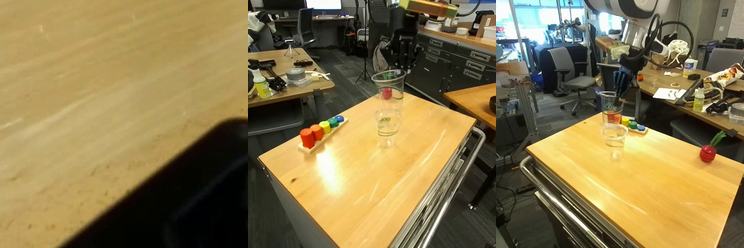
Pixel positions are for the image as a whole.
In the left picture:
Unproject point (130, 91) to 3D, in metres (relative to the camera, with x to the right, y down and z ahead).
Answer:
(0.004, -0.021, 0.384)

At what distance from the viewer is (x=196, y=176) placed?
4.29 inches

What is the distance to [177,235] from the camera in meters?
0.097

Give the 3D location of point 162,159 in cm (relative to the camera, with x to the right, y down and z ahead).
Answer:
(2.5, 2.3, 38.6)

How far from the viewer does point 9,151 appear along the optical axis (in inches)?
15.82

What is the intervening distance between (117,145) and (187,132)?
0.045 m

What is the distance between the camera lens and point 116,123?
0.388 meters

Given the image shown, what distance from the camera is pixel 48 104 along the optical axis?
15.52 inches

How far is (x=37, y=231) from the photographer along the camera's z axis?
0.406 meters

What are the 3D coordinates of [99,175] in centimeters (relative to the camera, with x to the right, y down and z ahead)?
(-1.4, 3.3, 39.4)

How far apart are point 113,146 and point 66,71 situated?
5.6 cm

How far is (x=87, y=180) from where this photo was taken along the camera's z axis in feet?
1.300

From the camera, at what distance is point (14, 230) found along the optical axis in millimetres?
408

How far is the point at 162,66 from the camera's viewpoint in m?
0.379

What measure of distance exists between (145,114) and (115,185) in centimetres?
5.0
